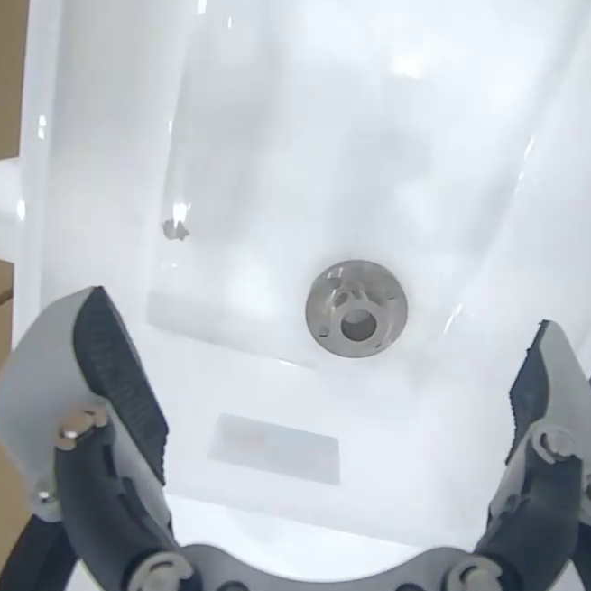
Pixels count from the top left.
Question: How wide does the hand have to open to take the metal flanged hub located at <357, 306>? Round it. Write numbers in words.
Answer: six centimetres

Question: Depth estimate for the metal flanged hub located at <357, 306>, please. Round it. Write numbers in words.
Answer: twenty-two centimetres

